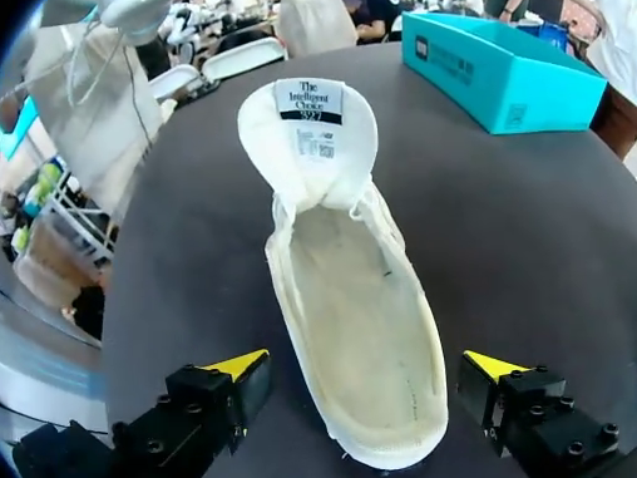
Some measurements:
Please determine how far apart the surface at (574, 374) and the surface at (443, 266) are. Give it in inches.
7.0 inches.
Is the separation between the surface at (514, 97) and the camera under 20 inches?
Yes.
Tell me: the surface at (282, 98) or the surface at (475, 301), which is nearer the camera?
The surface at (282, 98).
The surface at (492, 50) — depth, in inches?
9.4 inches.
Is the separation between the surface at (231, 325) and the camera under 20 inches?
Yes.
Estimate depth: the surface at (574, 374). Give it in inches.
5.1 inches.
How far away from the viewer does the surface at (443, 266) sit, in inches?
8.9 inches.
